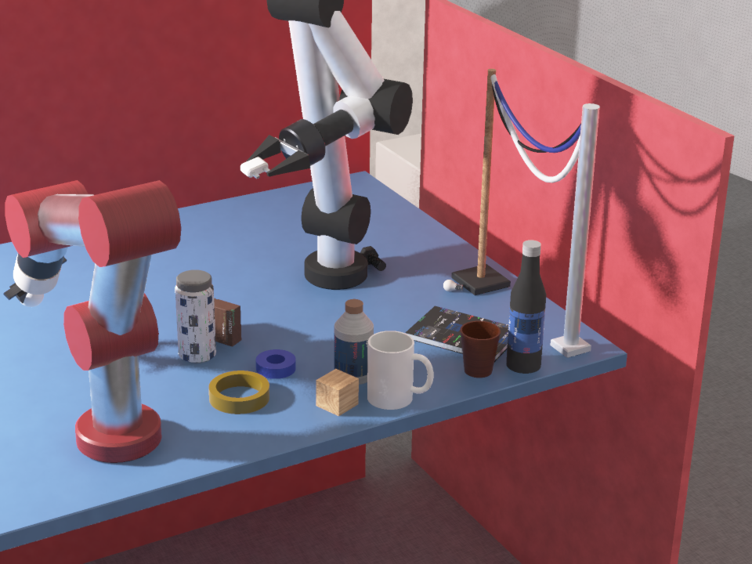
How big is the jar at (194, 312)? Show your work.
True span ≈ 16.1 cm
Endpoints: (193, 269), (197, 363)
Span in the image = √((197 − 193)² + (363 − 269)²) = 94 px
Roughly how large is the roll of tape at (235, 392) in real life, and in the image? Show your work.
True span ≈ 9.7 cm
Endpoints: (209, 392), (269, 392)
Span in the image = 269 − 209 = 60 px
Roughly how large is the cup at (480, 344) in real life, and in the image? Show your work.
True span ≈ 9.6 cm
Endpoints: (480, 321), (480, 377)
Span in the image = 377 − 321 = 56 px
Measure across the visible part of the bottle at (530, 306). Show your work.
True span ≈ 5.8 cm
Endpoints: (510, 305), (545, 308)
Span in the image = √((545 − 510)² + (308 − 305)²) = 35 px
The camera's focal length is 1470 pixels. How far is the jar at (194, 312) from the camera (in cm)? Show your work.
Depth = focal length × true span / span in the image = 1470 × 16.1 / 94 = 251.8 cm
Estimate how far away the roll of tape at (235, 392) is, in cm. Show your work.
Depth = focal length × true span / span in the image = 1470 × 9.7 / 60 = 237.6 cm
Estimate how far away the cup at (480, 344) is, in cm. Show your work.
Depth = focal length × true span / span in the image = 1470 × 9.6 / 56 = 252.0 cm
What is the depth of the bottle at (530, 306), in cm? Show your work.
Depth = focal length × true span / span in the image = 1470 × 5.8 / 35 = 243.6 cm
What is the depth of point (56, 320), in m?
2.665
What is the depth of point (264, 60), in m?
3.081
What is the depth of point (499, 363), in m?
2.553
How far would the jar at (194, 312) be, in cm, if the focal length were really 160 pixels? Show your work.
Depth = focal length × true span / span in the image = 160 × 16.1 / 94 = 27.4 cm
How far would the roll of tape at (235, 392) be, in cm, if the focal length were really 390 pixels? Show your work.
Depth = focal length × true span / span in the image = 390 × 9.7 / 60 = 63.0 cm
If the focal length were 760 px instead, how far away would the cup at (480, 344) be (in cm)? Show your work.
Depth = focal length × true span / span in the image = 760 × 9.6 / 56 = 130.3 cm
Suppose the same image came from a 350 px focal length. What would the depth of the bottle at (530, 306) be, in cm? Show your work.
Depth = focal length × true span / span in the image = 350 × 5.8 / 35 = 58.0 cm
